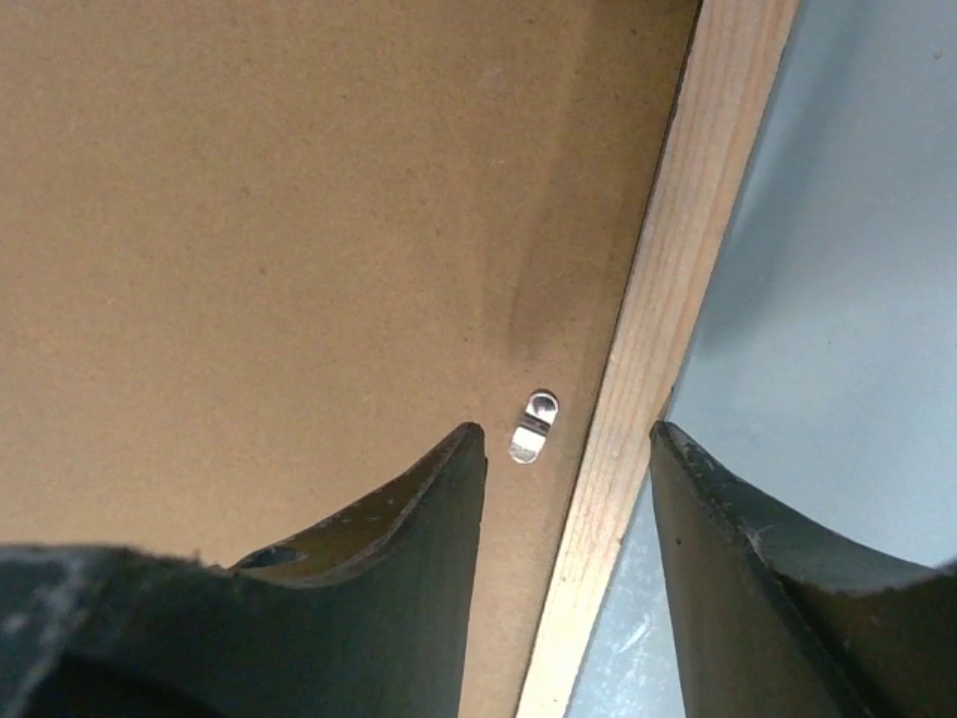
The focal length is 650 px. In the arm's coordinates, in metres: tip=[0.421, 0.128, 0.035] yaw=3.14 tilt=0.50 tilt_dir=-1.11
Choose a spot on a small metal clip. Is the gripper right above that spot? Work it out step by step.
Small metal clip: pixel (534, 425)
Spot straight below the gripper: (579, 410)
Error right in the picture ≈ -0.012 m
Error up in the picture ≈ -0.006 m
Picture right, in the arm's axes = (cos(yaw), sin(yaw)) = (cos(3.14), sin(3.14)) = (-1.000, 0.002)
Picture up, in the arm's axes = (-sin(yaw), cos(yaw)) = (-0.002, -1.000)
Move = error right * picture right + error up * picture up = -0.012 * (-1.000, 0.002) + (-0.006) * (-0.002, -1.000) = (0.012, 0.006) m
New position = tip + move = (0.421, 0.128) + (0.012, 0.006) = (0.433, 0.134) m
Length of the move = sqrt(0.012^2 + 0.006^2) = 0.013 m
Lined up (within 0.02 m)? 0.013 < 0.02, so yes
